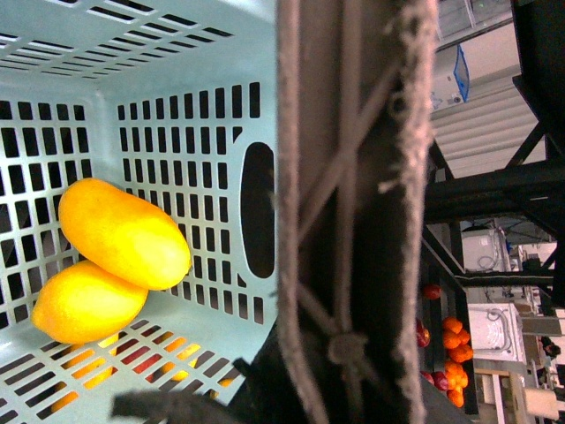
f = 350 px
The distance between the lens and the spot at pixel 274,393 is 5.7 cm.
